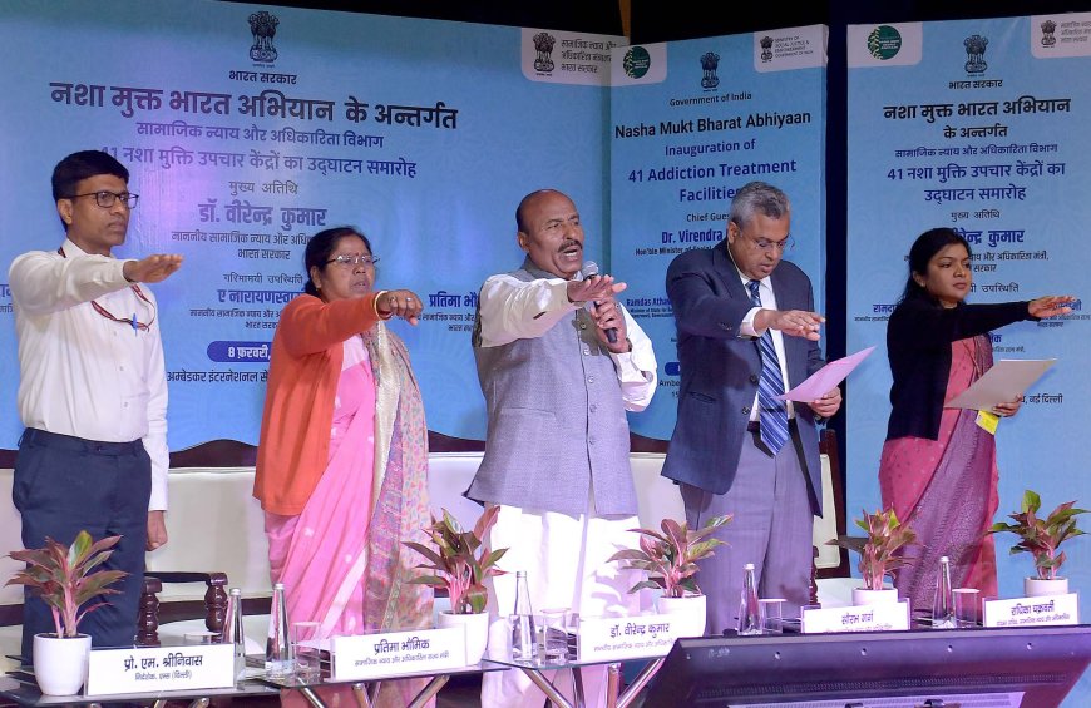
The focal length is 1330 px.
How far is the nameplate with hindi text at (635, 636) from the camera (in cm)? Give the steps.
Opposite edges: (577, 641), (680, 634)
Real span: about 20.1 cm
Apparent span = sqrt((680 - 577)^2 + (641 - 634)^2) = 103 px
Distance from the camera = focal length * real span / apparent span = 1330 * 20.1 / 103 = 259.5 cm
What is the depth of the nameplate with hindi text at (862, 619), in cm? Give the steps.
Opposite edges: (800, 620), (909, 615)
Real span: about 22.7 cm
Apparent span = sqrt((909 - 800)^2 + (620 - 615)^2) = 109 px
Distance from the camera = focal length * real span / apparent span = 1330 * 22.7 / 109 = 277.0 cm
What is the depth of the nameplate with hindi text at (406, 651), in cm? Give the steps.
Opposite edges: (330, 660), (465, 649)
Real span: about 24.3 cm
Apparent span = sqrt((465 - 330)^2 + (660 - 649)^2) = 135 px
Distance from the camera = focal length * real span / apparent span = 1330 * 24.3 / 135 = 239.4 cm
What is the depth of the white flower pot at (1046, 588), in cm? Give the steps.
Opposite edges: (1024, 587), (1069, 587)
Real span: about 10.6 cm
Apparent span = 1069 - 1024 = 45 px
Distance from the camera = focal length * real span / apparent span = 1330 * 10.6 / 45 = 313.3 cm
